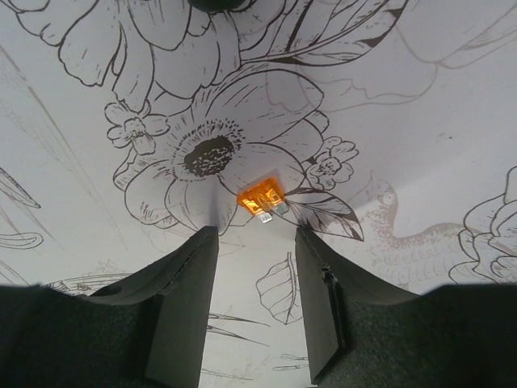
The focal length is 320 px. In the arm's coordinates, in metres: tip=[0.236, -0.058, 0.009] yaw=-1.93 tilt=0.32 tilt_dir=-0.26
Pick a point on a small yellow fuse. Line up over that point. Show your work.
Small yellow fuse: at (262, 200)
Spot straight below the gripper: (249, 230)
Gap right in the picture: about 0.007 m
Gap up in the picture: about 0.020 m
Picture right, in the arm's axes = (cos(yaw), sin(yaw)) = (cos(-1.93), sin(-1.93)) = (-0.352, -0.936)
Picture up, in the arm's axes = (-sin(yaw), cos(yaw)) = (0.936, -0.352)
Move = gap right * picture right + gap up * picture up = 0.007 * (-0.352, -0.936) + 0.020 * (0.936, -0.352) = (0.016, -0.014) m
New position = tip + move = (0.236, -0.058) + (0.016, -0.014) = (0.252, -0.072) m
Distance to move = sqrt(0.016^2 + (-0.014)^2) = 0.021 m
Lined up already (within 0.02 m)? 0.021 >= 0.02, so no
